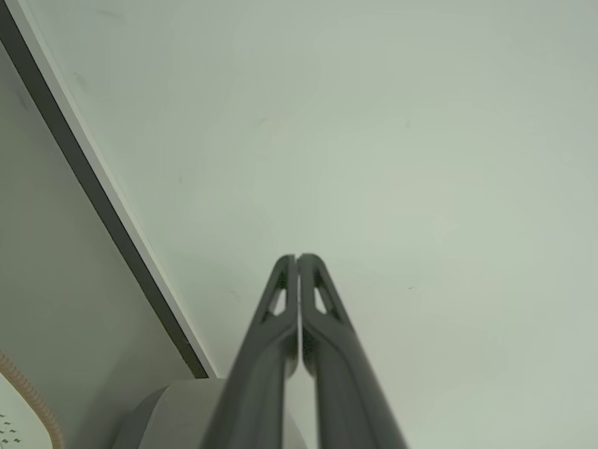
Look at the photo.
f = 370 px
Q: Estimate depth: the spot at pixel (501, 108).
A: 23.4 inches
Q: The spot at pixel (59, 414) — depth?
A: 22.2 inches
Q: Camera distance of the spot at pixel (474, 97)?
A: 23.1 inches
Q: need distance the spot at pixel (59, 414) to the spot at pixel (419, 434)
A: 37.3 inches
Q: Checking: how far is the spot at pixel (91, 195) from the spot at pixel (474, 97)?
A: 27.7 inches
